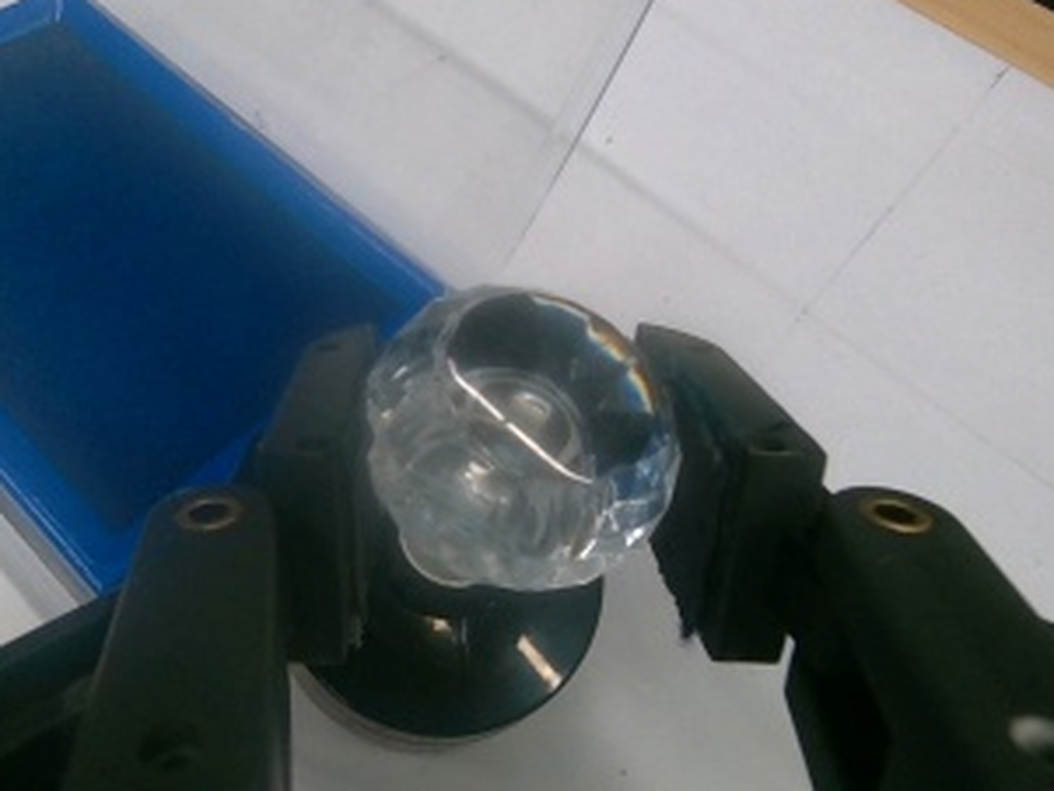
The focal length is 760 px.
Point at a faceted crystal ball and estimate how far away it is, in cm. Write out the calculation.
Position in the image: (523, 456)
Edge pixels: (372, 439), (674, 439)
Apparent size = 674 - 372 = 302 px
True size ≈ 3.5 cm
Depth = focal length · true size / apparent size = 760 · 3.5 / 302 = 8.8 cm
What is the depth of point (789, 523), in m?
0.078
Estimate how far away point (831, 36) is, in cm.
24.9
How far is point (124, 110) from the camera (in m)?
0.170
